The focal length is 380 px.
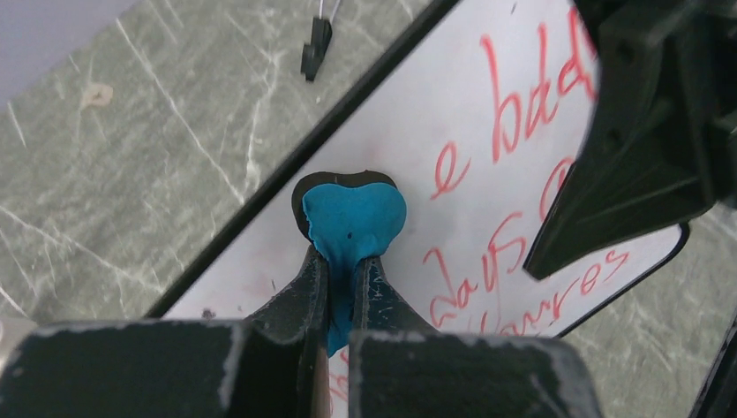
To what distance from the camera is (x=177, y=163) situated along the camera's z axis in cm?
38.7

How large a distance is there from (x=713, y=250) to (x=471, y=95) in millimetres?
367

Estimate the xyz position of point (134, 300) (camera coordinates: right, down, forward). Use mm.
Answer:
(-211, 83, 340)

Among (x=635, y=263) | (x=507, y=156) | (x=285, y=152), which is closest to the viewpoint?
(x=507, y=156)

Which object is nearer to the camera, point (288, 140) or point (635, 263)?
point (635, 263)

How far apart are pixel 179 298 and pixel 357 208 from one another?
0.090 m

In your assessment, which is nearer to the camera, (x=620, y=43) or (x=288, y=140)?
(x=620, y=43)

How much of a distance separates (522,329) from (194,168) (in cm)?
33.3

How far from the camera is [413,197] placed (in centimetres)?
15.3

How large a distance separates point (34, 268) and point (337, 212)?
38.0cm

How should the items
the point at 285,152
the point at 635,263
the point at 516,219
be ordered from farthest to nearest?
the point at 285,152, the point at 635,263, the point at 516,219

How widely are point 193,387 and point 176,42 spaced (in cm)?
50.7

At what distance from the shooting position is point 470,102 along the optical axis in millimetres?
136

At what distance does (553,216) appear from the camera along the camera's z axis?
174 mm

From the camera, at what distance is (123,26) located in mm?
451

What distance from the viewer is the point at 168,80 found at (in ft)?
1.389

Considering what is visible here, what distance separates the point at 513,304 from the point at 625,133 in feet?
0.351

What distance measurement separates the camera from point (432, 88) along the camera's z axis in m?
0.131

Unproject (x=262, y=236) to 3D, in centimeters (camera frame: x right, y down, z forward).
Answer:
(-4.2, 1.1, 15.0)

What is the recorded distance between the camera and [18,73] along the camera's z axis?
1.351ft

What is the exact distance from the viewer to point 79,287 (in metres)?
0.345

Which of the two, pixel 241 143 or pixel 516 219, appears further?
pixel 241 143

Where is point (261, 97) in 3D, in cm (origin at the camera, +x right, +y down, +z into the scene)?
(-11.6, -12.1, 41.5)
